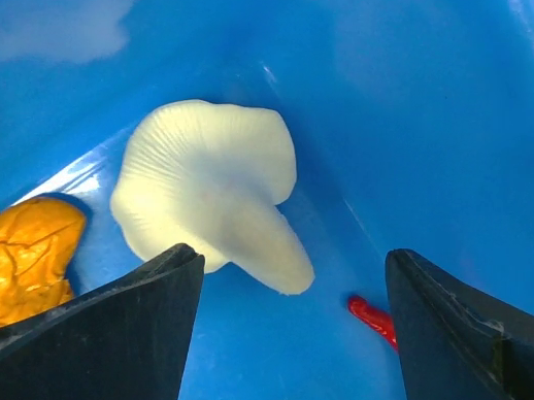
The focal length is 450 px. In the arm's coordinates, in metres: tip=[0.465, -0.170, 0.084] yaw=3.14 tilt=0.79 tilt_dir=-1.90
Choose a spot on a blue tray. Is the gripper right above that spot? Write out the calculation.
Blue tray: pixel (407, 52)
Going straight down, the gripper lands at: (274, 236)
Error right in the picture ≈ 0.027 m
Error up in the picture ≈ 0.062 m
Picture right, in the arm's axes = (cos(yaw), sin(yaw)) = (cos(3.14), sin(3.14)) = (-1.000, 0.002)
Picture up, in the arm's axes = (-sin(yaw), cos(yaw)) = (-0.002, -1.000)
Move = error right × picture right + error up × picture up = 0.027 × (-1.000, 0.002) + 0.062 × (-0.002, -1.000) = (-0.027, -0.062) m
Goal = tip + move = (0.465, -0.170) + (-0.027, -0.062) = (0.438, -0.232) m
Length of the move = √((-0.027)² + (-0.062)²) = 0.068 m
Lined up (within 0.02 m)? 0.068 ≥ 0.02, so no
